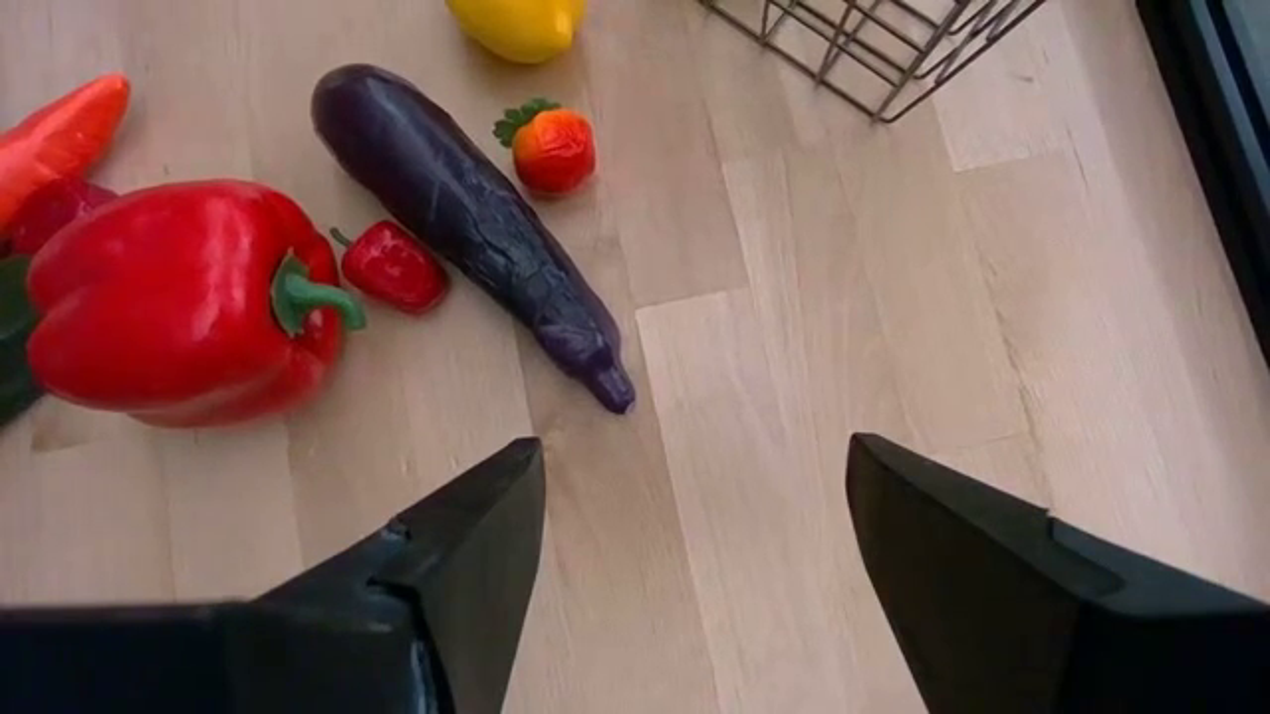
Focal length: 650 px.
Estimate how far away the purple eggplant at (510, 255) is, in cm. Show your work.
True span ≈ 15.3 cm
Edge pixels: (327, 72), (626, 371)
Span in pixels = √((626 − 327)² + (371 − 72)²) = 423 px
Depth = focal length × true span / span in pixels = 650 × 15.3 / 423 = 23.5 cm
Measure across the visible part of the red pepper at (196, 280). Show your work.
True span ≈ 8.0 cm
Edge pixels: (196, 181), (196, 425)
Span in pixels = 425 − 181 = 244 px
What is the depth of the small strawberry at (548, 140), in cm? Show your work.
True span ≈ 3.6 cm
Edge pixels: (528, 103), (575, 189)
Span in pixels = √((575 − 528)² + (189 − 103)²) = 98 px
Depth = focal length × true span / span in pixels = 650 × 3.6 / 98 = 23.9 cm
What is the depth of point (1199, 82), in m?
0.266
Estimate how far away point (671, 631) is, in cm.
23.8
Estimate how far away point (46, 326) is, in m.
0.191
